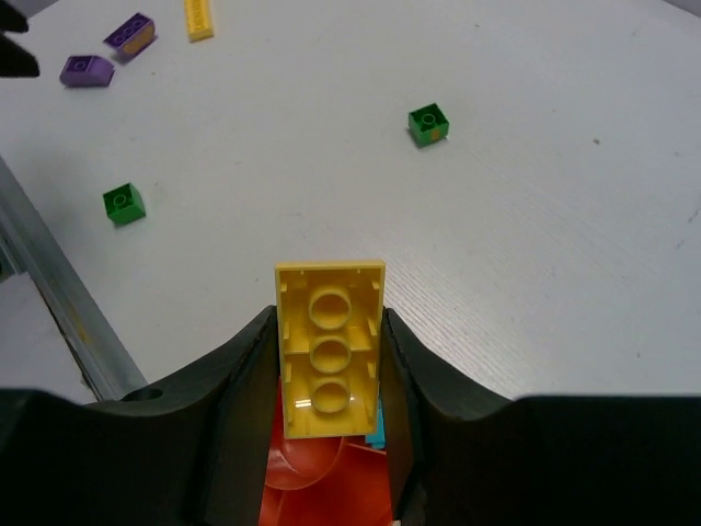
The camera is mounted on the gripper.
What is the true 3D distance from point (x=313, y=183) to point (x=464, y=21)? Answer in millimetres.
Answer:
Somewhere around 286 mm.
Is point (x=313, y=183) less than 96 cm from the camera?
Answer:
yes
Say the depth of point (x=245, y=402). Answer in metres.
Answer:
That's 0.087 m.
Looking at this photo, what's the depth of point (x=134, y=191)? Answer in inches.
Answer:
Somewhere near 17.8 in.
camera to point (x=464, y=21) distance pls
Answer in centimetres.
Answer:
51.9 cm from the camera.
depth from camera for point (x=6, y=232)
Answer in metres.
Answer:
That's 0.473 m.
